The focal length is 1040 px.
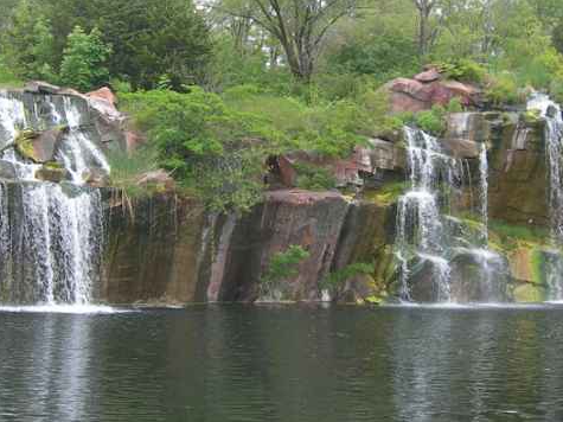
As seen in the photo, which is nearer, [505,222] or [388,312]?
[388,312]

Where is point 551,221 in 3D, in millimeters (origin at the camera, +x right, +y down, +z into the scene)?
(10997, 405, 43227)

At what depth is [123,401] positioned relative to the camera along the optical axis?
612 inches

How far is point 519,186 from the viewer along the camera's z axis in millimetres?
42120

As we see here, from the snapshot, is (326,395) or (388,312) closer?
(326,395)

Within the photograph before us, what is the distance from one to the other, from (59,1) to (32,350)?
3176cm

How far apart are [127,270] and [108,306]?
1564 millimetres

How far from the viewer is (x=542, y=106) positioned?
42.6 metres

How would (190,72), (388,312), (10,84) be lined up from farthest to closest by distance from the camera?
(190,72)
(10,84)
(388,312)

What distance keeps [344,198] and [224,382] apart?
2027cm

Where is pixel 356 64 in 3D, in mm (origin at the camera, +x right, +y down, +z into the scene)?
(4134, -8140, 58164)

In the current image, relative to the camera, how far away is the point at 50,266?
109 ft

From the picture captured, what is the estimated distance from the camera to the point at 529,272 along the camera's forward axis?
40496 mm

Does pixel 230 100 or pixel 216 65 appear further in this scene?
pixel 216 65

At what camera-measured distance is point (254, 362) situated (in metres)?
20.4

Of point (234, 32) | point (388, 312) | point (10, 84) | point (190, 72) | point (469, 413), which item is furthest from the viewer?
point (234, 32)

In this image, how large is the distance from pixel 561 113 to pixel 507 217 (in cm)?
477

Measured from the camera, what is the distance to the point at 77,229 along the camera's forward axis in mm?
33769

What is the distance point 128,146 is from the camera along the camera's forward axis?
37.8 m

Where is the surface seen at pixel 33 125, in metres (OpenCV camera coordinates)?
(-9.01, -3.13, 37.44)

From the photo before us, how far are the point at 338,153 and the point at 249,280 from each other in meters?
5.70

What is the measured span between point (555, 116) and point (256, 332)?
21184mm

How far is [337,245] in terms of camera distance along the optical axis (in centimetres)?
3804
